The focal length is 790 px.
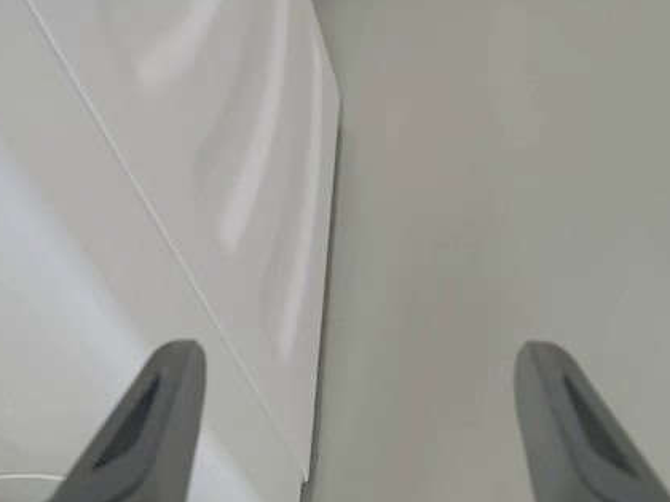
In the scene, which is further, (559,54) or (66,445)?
(559,54)

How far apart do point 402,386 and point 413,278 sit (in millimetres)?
82

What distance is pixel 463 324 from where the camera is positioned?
1.599ft

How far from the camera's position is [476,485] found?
0.419 metres

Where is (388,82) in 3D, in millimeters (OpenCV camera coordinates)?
(47, -147, 673)

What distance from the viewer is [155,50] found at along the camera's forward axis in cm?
30.5

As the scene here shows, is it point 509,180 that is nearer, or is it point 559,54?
point 509,180

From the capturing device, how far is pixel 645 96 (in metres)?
0.573

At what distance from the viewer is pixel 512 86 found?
622 millimetres

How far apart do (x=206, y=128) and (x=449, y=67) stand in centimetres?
36.2

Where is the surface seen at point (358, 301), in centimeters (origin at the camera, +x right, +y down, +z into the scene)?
(1.6, 3.4, 52.2)

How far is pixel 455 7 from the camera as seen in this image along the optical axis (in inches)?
28.17

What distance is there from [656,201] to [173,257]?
0.342 meters

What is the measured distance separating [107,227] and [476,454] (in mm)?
260

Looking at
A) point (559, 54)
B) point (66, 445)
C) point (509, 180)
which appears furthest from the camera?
point (559, 54)

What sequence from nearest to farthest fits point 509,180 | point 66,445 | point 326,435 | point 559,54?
1. point 66,445
2. point 326,435
3. point 509,180
4. point 559,54

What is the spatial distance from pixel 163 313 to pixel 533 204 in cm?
32.2

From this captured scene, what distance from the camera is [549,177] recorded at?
21.61 inches

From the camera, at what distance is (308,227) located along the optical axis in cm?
50.0

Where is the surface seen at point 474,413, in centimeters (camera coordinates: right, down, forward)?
(8.0, 9.3, 44.5)

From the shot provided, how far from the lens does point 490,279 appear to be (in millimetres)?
505

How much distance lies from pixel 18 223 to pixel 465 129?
1.417 feet
